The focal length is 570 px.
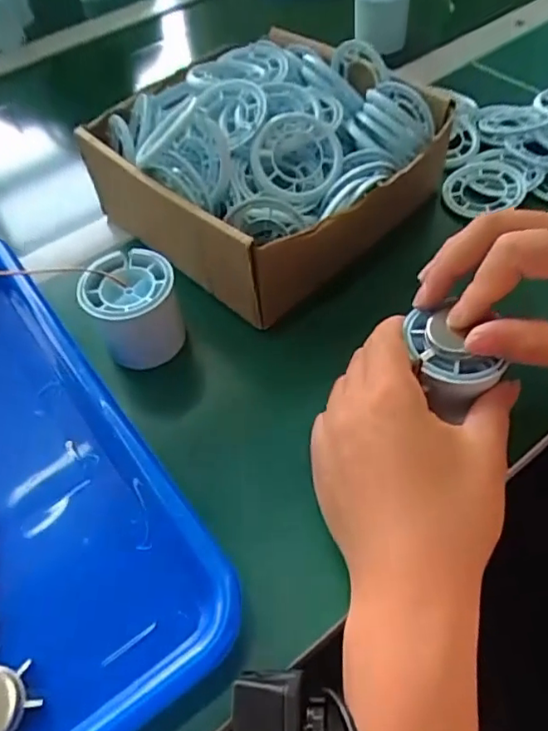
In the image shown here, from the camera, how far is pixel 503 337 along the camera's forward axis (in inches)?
10.32

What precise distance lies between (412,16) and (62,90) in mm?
578

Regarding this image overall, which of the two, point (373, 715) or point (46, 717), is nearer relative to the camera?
point (373, 715)

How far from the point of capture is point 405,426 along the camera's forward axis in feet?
0.808

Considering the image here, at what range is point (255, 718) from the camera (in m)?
0.220

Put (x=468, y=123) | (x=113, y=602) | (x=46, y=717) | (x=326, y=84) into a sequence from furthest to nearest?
(x=468, y=123)
(x=326, y=84)
(x=113, y=602)
(x=46, y=717)

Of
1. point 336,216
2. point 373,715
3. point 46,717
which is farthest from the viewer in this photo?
point 336,216

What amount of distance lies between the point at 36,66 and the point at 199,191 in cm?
65.0

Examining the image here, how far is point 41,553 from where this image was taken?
0.945 feet

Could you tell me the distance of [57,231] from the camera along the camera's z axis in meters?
1.938

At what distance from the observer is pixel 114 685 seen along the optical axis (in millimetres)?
253

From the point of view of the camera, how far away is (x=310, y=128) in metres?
0.358

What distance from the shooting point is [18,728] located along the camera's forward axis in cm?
24.1

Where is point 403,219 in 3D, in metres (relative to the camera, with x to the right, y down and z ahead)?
(0.093, -0.104, 0.412)

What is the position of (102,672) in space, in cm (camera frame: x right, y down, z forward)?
(-7.6, 13.7, 25.6)

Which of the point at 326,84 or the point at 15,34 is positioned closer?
the point at 326,84

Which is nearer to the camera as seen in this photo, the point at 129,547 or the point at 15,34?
the point at 129,547

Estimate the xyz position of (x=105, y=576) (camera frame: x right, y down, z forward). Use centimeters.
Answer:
(-8.2, 10.3, 28.2)

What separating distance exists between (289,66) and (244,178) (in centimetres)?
14.8

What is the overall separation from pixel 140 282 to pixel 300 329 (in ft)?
0.368

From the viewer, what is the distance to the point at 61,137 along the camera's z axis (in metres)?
1.186

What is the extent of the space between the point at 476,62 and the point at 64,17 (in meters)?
0.598

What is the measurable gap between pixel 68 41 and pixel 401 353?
0.723m
